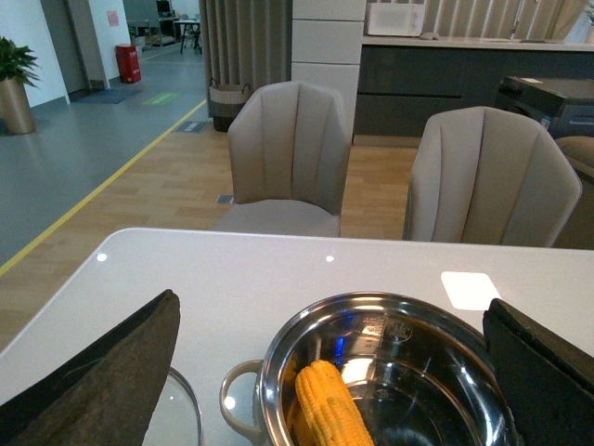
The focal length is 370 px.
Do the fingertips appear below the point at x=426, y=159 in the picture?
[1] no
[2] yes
2

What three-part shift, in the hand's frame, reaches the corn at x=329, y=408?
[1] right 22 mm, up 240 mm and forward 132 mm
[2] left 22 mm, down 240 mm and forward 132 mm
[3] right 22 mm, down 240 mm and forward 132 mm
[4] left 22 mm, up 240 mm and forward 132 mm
3

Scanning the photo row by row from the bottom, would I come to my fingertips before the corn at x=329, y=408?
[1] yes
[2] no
2

